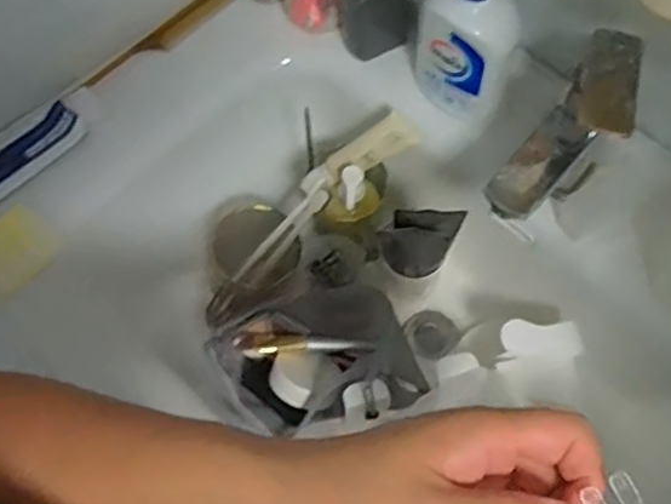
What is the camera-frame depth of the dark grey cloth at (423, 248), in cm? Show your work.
Edge pixels: (378, 234), (458, 234)
True size across the view ≈ 6.8 cm
Size in pixels = 458 − 378 = 80 px
Focal length ≈ 700 px
Depth = focal length × true size ÷ size in pixels = 700 × 6.8 ÷ 80 = 59.5 cm
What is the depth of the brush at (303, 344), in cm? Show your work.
Edge pixels: (234, 345), (372, 345)
True size across the view ≈ 13.1 cm
Size in pixels = 372 − 234 = 138 px
Depth = focal length × true size ÷ size in pixels = 700 × 13.1 ÷ 138 = 66.4 cm
